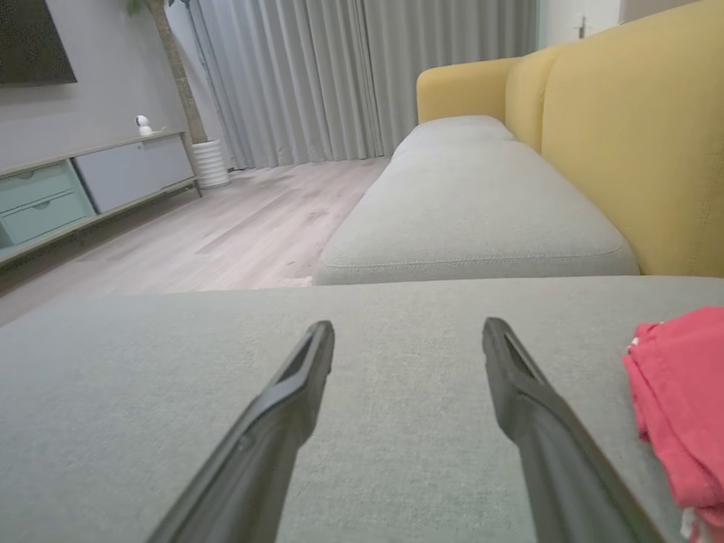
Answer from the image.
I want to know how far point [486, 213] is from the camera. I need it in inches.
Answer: The estimated depth of point [486, 213] from the camera is 26.4 inches.
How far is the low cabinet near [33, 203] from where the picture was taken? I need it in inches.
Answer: The depth of the low cabinet near [33, 203] is 76.6 inches.
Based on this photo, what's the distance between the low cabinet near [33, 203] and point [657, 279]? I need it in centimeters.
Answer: Between the low cabinet near [33, 203] and point [657, 279], the distance is 249.5 centimeters.
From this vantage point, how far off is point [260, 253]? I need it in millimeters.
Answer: The range from the camera to point [260, 253] is 1750 millimeters.
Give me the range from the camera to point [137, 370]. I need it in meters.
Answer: Point [137, 370] has a depth from the camera of 0.369 meters.
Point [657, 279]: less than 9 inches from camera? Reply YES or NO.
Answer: NO.
